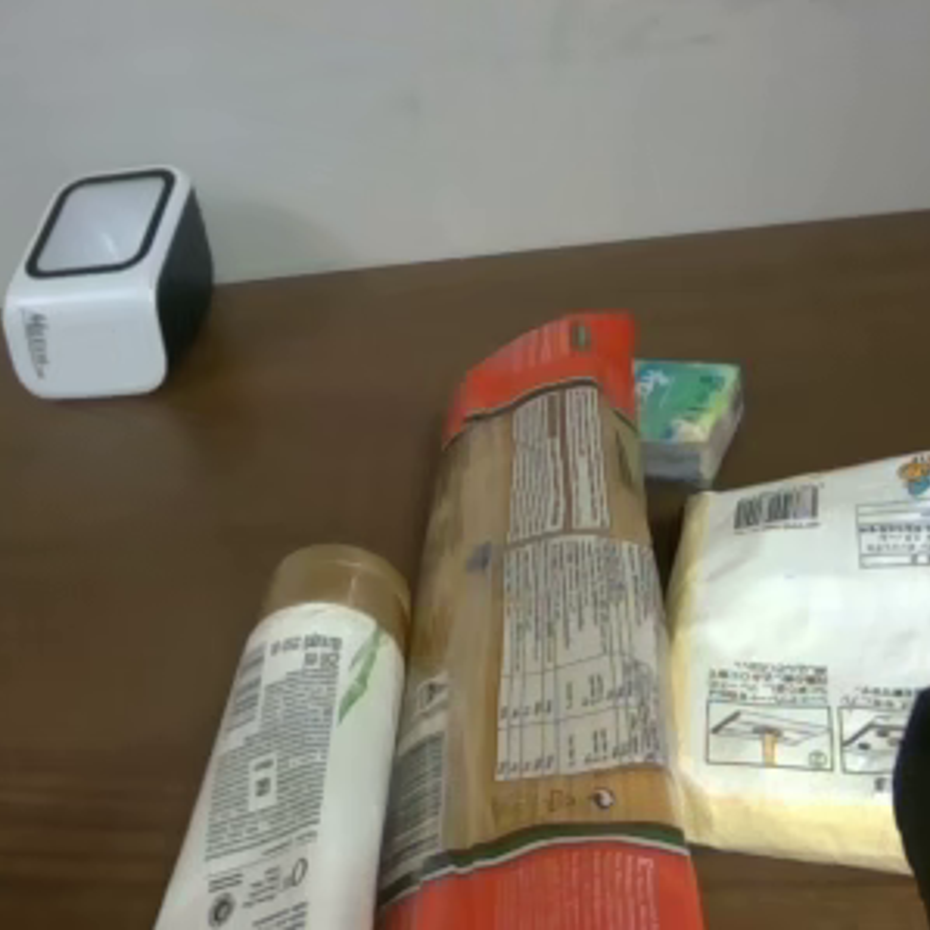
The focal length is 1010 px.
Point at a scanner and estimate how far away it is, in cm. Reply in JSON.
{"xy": [107, 281], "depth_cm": 52.7}
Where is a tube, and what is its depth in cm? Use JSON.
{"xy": [303, 766], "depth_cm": 24.9}
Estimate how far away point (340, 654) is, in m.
0.277
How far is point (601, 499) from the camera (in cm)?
31.4
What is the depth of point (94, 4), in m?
0.581
